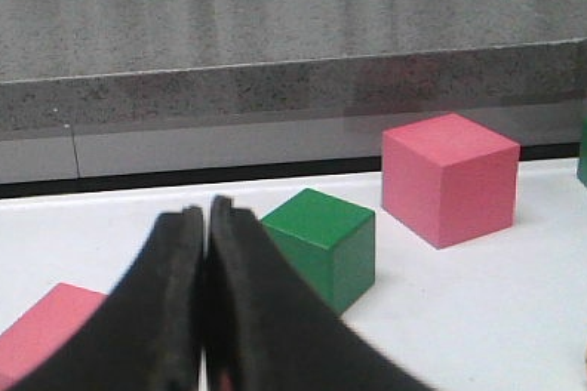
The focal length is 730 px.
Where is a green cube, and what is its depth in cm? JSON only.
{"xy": [323, 233], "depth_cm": 39.7}
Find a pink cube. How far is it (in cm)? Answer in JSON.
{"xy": [448, 172], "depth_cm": 43.9}
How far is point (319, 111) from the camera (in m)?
0.542
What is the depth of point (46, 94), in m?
0.537
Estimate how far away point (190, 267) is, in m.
0.101
